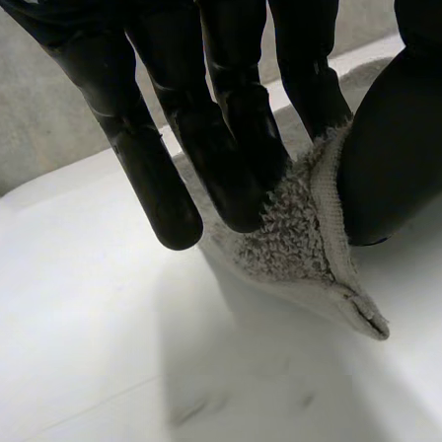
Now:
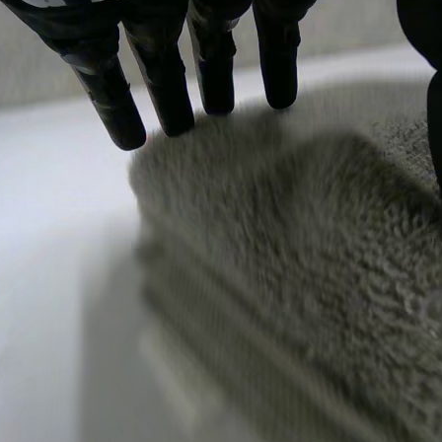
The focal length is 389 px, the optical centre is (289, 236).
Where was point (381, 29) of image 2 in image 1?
out of view
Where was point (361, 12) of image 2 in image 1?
out of view
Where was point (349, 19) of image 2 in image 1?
out of view
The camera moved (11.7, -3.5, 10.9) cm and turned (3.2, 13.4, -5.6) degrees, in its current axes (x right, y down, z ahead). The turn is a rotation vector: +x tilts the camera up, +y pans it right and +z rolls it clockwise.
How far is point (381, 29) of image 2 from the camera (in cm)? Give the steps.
Same point in image 1: out of view, so can't triangulate
Depth ≈ 72.3 cm
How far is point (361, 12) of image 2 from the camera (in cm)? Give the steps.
Same point in image 1: out of view, so can't triangulate
Depth ≈ 69.0 cm
